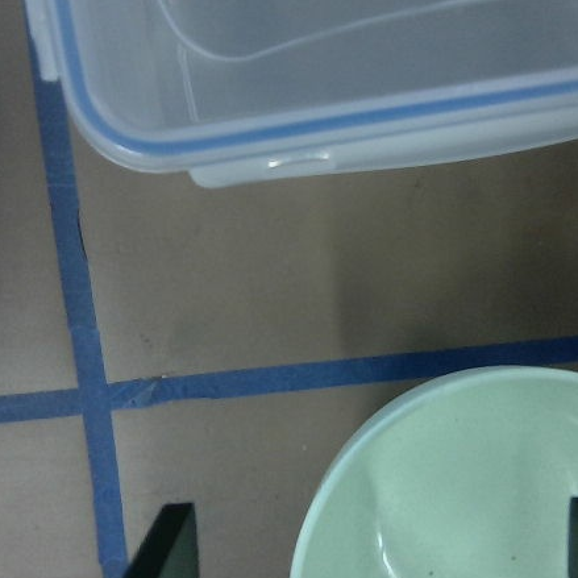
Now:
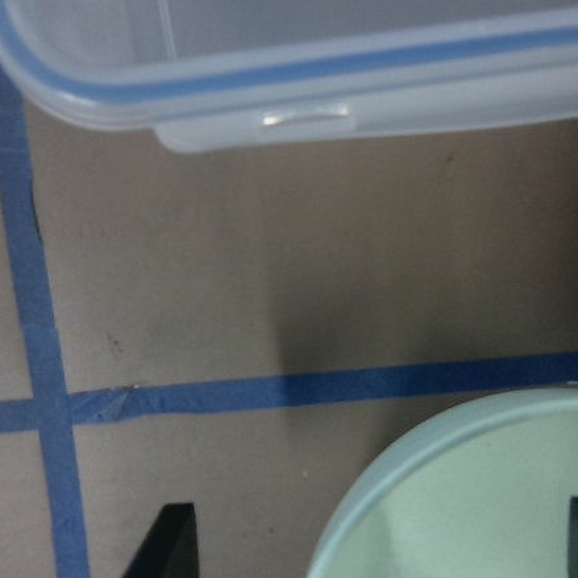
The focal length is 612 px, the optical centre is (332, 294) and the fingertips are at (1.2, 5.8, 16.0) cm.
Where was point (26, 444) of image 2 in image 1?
[73, 427]
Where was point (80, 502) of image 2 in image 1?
[117, 475]
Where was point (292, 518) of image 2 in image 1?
[294, 485]
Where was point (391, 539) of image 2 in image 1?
[376, 499]
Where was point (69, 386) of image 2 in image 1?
[108, 377]
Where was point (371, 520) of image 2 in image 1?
[357, 482]
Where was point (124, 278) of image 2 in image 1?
[153, 287]
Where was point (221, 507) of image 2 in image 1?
[234, 478]
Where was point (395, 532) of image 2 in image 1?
[379, 493]
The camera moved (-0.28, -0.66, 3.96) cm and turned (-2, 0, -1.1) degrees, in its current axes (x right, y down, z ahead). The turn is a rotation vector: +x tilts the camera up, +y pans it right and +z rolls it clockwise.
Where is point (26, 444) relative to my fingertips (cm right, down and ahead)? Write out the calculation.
Same point in image 1: (73, 427)
Lens distortion: small
Without the rotation = (73, 427) rotated by (2, 0, 1.1) degrees = (72, 400)
Parallax in x = 72 - 26 = 46 px
Pixels from centre = 72 - 332 = -260 px
Depth = (focal length * move right - pixels from centre * move ahead) / parallax = (612 * (-0.28) - (-260) * 3.96) / 46 = (-171.36 - (-1029.6)) / 46 = 858.24 / 46 = 18.7 cm
Right of the camera = (x - centre x) * depth / focal length = (26 - 332) * 18.7 / 612 = -9.3 cm
Down from the camera = (y - centre y) * depth / focal length = (444 - 294) * 18.7 / 612 = 4.6 cm
Offset = (right, down, depth) - fingertips = (-9.3, 4.6, 18.7) - (1.2, 5.8, 16.0) = (-10.5, -1.2, 2.7) cm
Is that point where the fingertips would close? no
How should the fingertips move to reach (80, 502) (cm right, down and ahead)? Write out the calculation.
Same point in image 1: (117, 475)
Lens distortion: small
Without the rotation = (117, 475) rotated by (2, 0, 1.1) degrees = (116, 448)
Parallax in y = 448 - 502 = -54 px
Pixels from centre = 448 - 294 = 154 px
Depth = (focal length * move down - pixels from centre * move ahead) / parallax = (612 * (-0.66) - 154 * 3.96) / (-54) = (-403.92 - 609.84) / (-54) = -1013.76 / (-54) = 18.8 cm
Right of the camera = (x - centre x) * depth / focal length = (80 - 332) * 18.8 / 612 = -7.7 cm
Down from the camera = (y - centre y) * depth / focal length = (502 - 294) * 18.8 / 612 = 6.4 cm
Offset = (right, down, depth) - fingertips = (-7.7, 6.4, 18.8) - (1.2, 5.8, 16.0) = (-8.9, 0.6, 2.8) cm
Is that point where the fingertips would close? no
